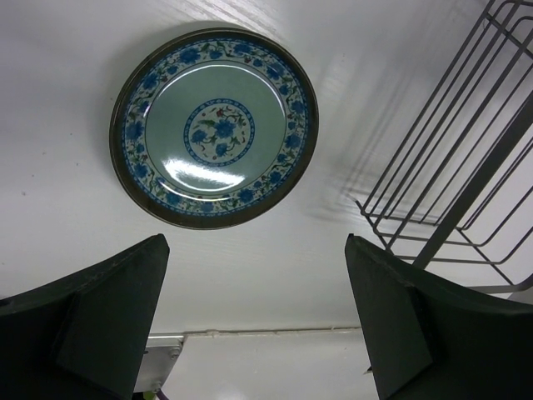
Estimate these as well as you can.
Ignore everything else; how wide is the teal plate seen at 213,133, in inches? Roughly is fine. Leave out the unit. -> 6
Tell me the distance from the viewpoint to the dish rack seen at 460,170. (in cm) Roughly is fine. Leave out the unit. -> 39
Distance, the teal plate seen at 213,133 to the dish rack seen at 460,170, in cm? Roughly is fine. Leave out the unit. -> 31
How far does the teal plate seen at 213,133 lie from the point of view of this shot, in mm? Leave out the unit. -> 240
